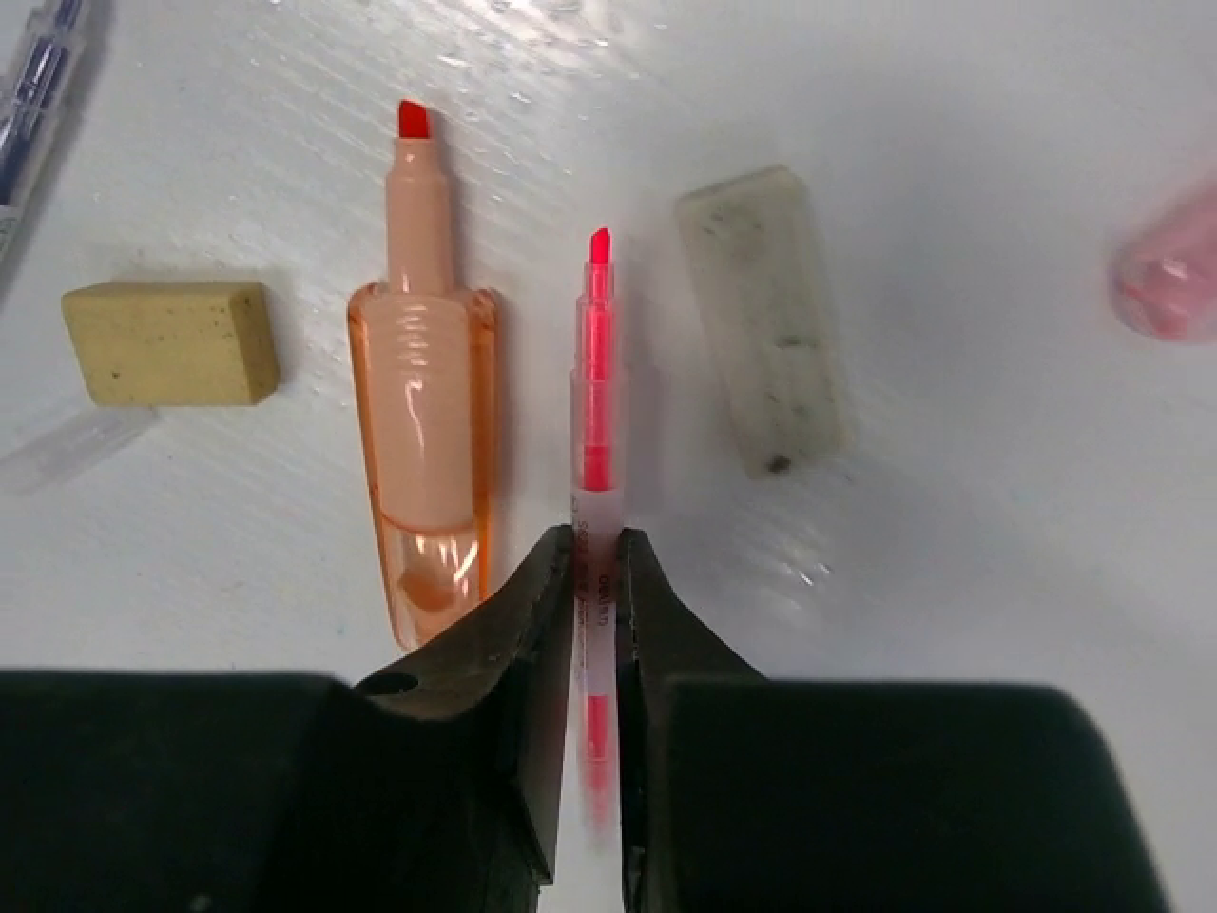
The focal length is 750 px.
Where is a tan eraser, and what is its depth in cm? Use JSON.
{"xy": [158, 343], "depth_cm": 13.6}
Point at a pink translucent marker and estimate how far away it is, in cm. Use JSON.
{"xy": [1168, 267], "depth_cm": 12.8}
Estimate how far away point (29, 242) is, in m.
0.140
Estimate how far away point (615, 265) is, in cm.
13.8
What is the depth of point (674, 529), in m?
0.161
